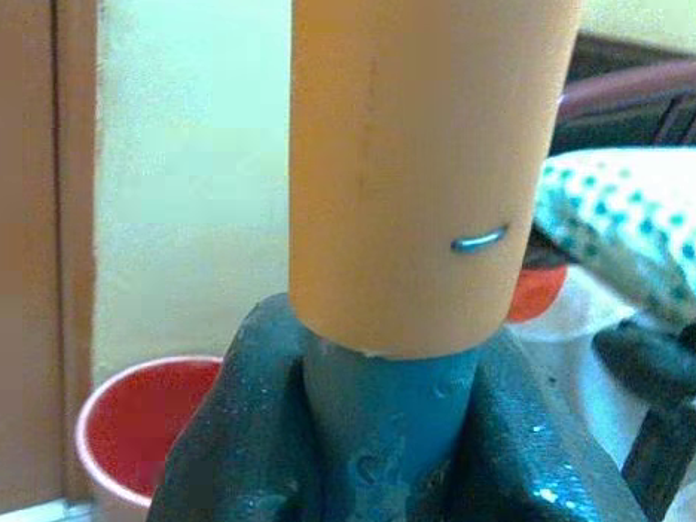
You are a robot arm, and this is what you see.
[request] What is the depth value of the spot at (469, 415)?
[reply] around 6.8 cm
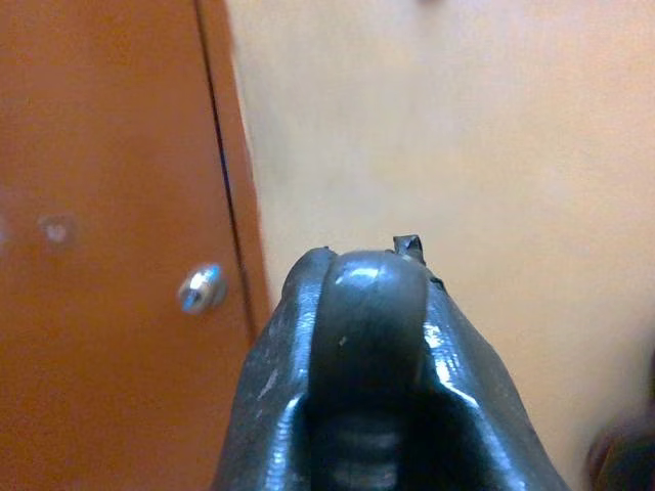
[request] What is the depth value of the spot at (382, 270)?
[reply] around 6.1 cm
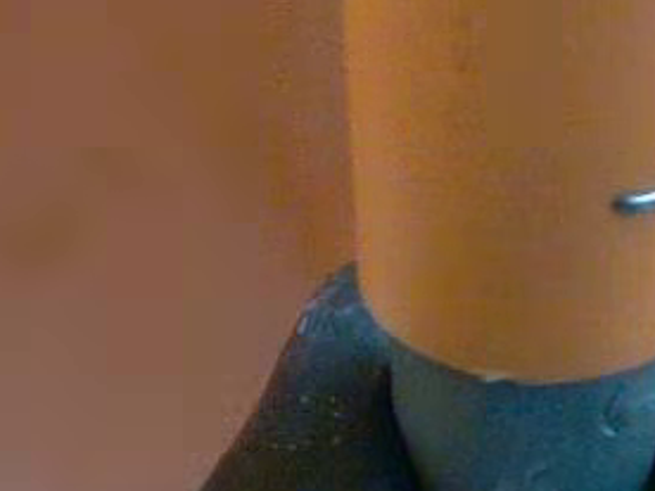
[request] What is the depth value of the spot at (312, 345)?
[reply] around 7.5 cm
